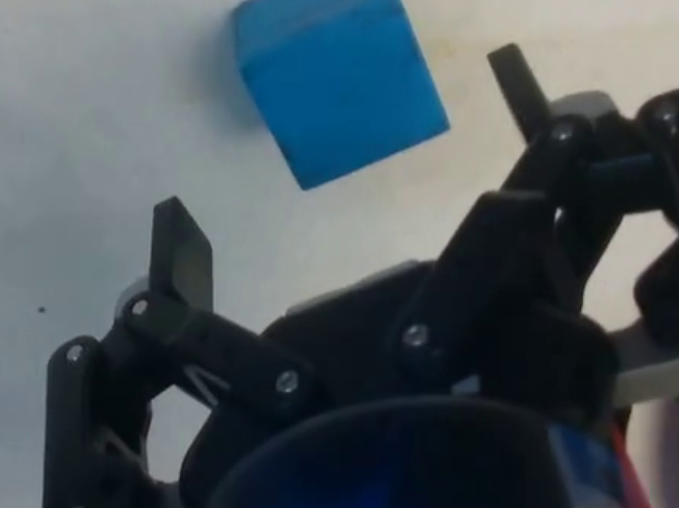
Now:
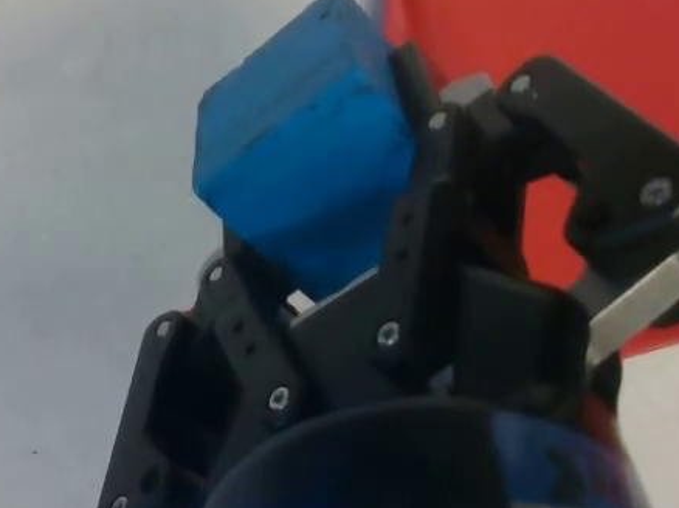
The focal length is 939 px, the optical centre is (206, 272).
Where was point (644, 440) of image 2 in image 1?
out of view
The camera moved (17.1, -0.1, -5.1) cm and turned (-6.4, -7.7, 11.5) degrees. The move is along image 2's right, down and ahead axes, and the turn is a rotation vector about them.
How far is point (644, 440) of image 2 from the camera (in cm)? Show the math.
Same point in image 1: out of view, so can't triangulate
Depth ~ 55.0 cm
